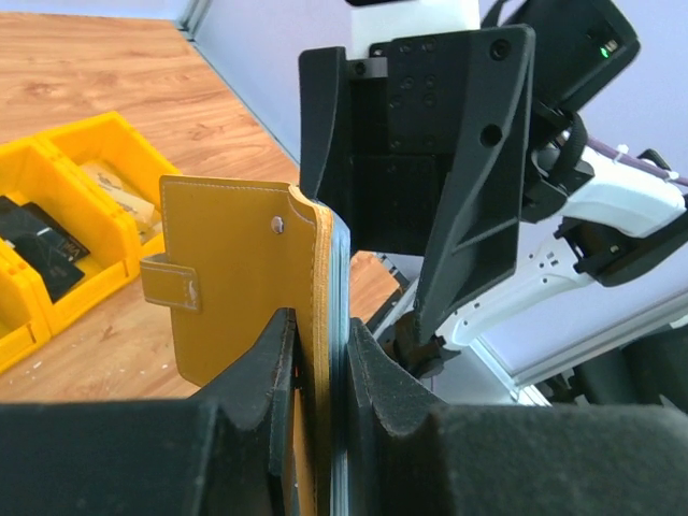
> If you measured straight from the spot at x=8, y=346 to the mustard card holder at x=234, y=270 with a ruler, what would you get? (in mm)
345 mm
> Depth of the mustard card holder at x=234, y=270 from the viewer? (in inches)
6.6 in
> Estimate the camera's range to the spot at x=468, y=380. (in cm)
86.8 cm
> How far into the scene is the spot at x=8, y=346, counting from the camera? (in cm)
39.1 cm
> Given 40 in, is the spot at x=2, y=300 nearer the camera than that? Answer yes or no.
Yes
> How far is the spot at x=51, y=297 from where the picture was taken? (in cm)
44.5 cm
